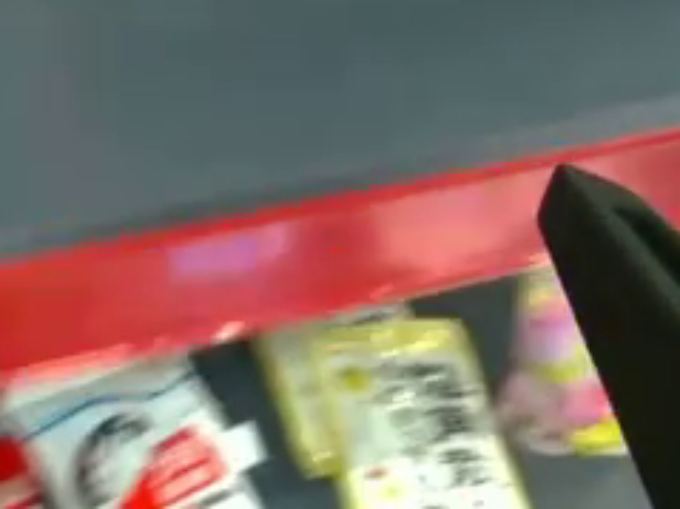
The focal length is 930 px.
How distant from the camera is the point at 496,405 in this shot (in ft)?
2.481

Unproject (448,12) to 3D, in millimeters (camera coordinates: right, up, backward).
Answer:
(40, 95, -386)

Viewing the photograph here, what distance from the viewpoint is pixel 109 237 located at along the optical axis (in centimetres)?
27.5

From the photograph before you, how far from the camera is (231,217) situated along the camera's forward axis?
289 mm

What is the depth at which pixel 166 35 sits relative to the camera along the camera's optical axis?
13.90 inches

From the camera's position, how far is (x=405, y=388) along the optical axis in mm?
737

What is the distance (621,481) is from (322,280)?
20.16 inches

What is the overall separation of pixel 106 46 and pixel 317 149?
9.5 centimetres

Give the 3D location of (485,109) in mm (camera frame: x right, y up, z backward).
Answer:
(47, 50, -341)

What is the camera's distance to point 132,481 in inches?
24.33

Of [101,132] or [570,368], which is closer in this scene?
[101,132]

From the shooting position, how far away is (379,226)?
30.9cm

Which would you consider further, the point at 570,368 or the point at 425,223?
the point at 570,368

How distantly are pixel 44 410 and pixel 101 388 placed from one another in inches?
1.74

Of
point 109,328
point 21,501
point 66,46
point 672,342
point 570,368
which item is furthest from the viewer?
point 570,368

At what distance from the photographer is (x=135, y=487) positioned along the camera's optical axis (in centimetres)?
61.8

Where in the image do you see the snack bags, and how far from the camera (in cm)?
[120,507], 61.0 cm

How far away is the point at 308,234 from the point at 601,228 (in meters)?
0.181
